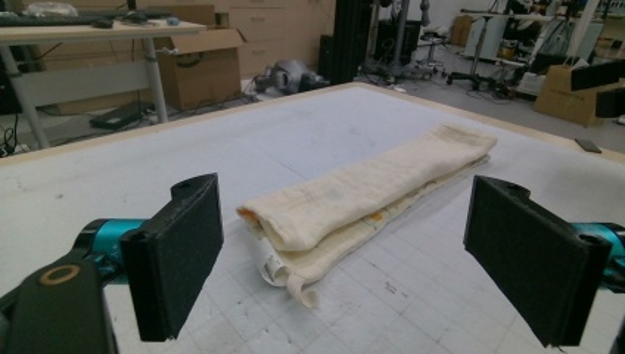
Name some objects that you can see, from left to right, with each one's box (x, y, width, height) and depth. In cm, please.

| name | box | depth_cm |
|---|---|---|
| white desk | [0, 84, 625, 270] | 21.0 |
| white desk | [0, 21, 205, 128] | 145.1 |
| black keyboard | [0, 9, 171, 19] | 130.5 |
| cardboard box | [156, 6, 87, 105] | 231.6 |
| folded cream towel | [237, 124, 260, 183] | 22.7 |
| office chair | [417, 34, 30, 40] | 367.5 |
| cardboard box | [450, 15, 23, 32] | 369.8 |
| cardboard box | [534, 65, 88, 62] | 257.3 |
| black smartphone | [575, 139, 26, 14] | 48.0 |

